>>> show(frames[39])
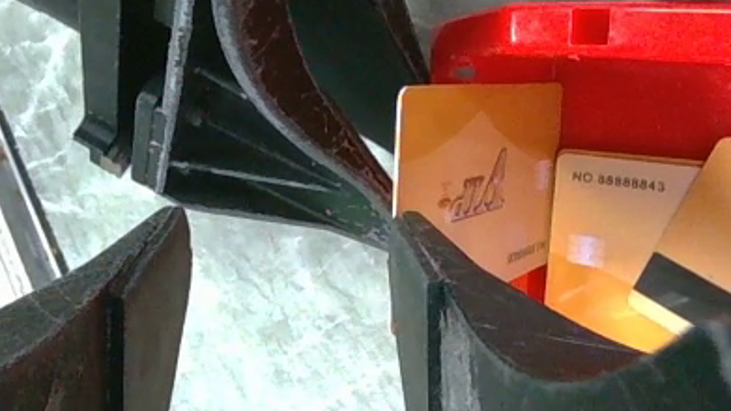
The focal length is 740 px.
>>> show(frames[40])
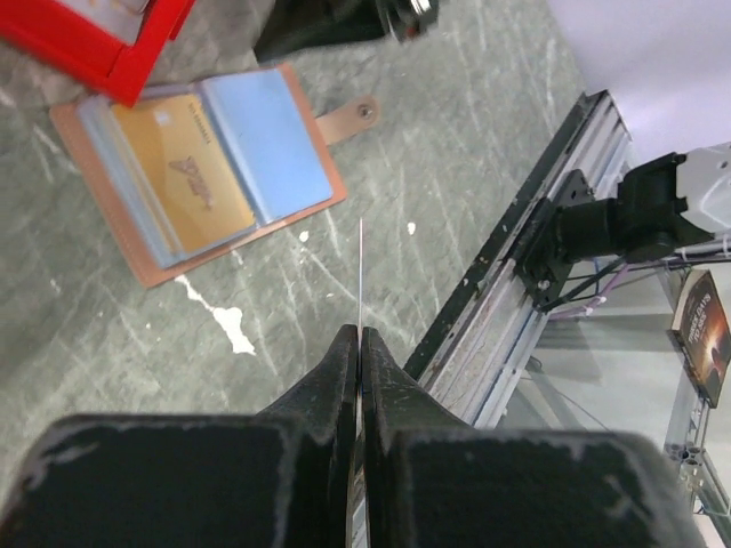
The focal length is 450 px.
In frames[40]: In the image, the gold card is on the left.
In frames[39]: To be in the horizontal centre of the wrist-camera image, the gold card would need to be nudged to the left.
